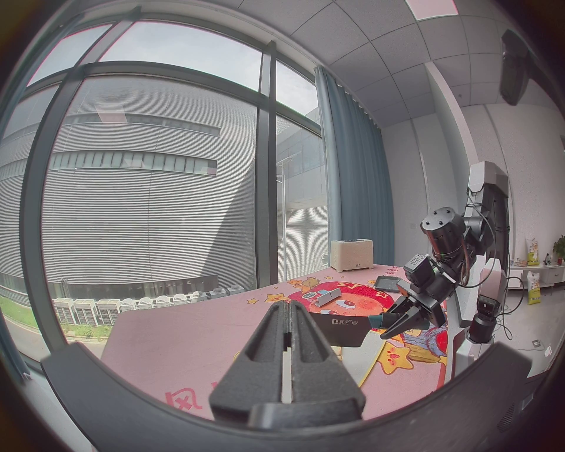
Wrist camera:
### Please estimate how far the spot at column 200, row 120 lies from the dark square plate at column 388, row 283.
134.8 cm

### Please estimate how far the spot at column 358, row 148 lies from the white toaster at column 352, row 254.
149.1 cm

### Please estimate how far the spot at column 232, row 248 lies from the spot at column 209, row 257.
15.4 cm

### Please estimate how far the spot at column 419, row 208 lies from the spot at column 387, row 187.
67.3 cm

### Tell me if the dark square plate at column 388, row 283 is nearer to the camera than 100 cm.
Yep

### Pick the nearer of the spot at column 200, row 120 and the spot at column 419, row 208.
The spot at column 200, row 120

